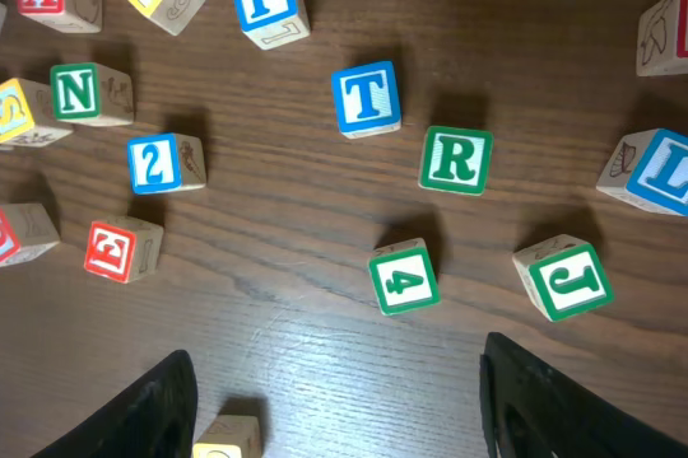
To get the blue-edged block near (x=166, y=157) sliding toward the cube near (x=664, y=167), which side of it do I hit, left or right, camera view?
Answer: left
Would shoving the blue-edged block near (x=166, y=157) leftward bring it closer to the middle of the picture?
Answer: no
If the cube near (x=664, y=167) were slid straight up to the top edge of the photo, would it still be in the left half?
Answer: no
